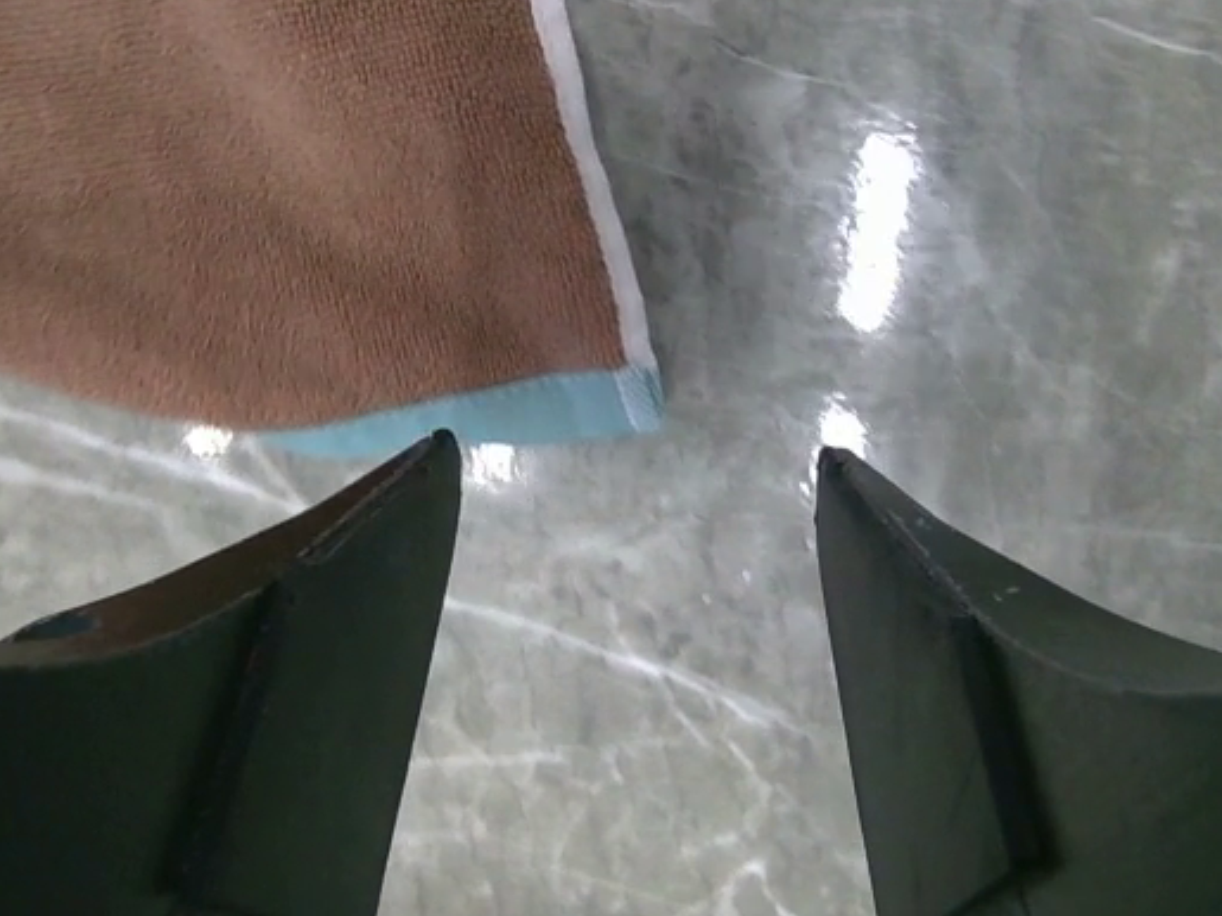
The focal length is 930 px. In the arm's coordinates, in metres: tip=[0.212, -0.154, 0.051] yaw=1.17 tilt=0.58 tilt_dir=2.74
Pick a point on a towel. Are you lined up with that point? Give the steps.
Towel: pixel (262, 169)
Where the gripper would land: (647, 376)
Error right in the picture ≈ -0.074 m
Error up in the picture ≈ 0.042 m
Picture right, in the arm's axes = (cos(yaw), sin(yaw)) = (cos(1.17), sin(1.17)) = (0.390, 0.921)
Picture up, in the arm's axes = (-sin(yaw), cos(yaw)) = (-0.921, 0.390)
Move = error right × picture right + error up × picture up = -0.074 × (0.390, 0.921) + 0.042 × (-0.921, 0.390) = (-0.068, -0.052) m
New position = tip + move = (0.212, -0.154) + (-0.068, -0.052) = (0.144, -0.206) m
Distance to move = √((-0.068)² + (-0.052)²) = 0.086 m
Lined up (within 0.02 m)? 0.086 ≥ 0.02, so no
